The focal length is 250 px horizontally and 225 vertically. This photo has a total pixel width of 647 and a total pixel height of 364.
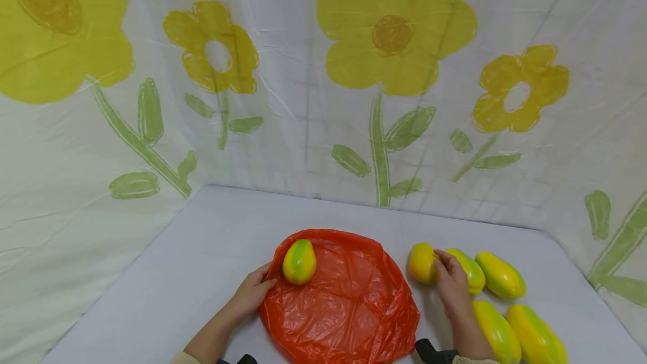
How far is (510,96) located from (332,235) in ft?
1.554

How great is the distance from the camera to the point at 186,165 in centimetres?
63.2

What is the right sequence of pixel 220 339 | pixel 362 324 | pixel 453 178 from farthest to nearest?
pixel 453 178, pixel 362 324, pixel 220 339

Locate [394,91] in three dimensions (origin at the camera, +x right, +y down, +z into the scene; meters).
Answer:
(0.145, -0.204, 0.507)

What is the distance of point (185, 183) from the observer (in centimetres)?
65.6

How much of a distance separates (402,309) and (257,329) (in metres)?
0.262

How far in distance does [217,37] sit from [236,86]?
10.1 cm

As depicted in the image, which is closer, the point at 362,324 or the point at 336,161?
the point at 362,324

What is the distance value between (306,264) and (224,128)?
39.9 cm

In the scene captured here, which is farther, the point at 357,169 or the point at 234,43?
the point at 357,169

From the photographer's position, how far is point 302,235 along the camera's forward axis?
0.552 metres

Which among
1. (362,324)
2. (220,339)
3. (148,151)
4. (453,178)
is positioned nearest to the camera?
(220,339)

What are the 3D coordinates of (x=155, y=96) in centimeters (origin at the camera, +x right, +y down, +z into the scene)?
(-33.5, -18.8, 50.2)

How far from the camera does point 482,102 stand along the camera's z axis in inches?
19.12

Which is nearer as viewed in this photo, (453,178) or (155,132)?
(155,132)

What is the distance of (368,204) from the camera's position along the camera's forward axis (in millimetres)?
723

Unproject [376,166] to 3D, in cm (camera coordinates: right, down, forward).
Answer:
(13.5, -4.4, 63.1)

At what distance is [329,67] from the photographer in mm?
497

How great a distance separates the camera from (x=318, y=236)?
0.565 m

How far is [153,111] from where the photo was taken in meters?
0.498

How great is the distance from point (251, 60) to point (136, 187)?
350 millimetres

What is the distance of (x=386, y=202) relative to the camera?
711mm

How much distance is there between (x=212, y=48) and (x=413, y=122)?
0.441 metres
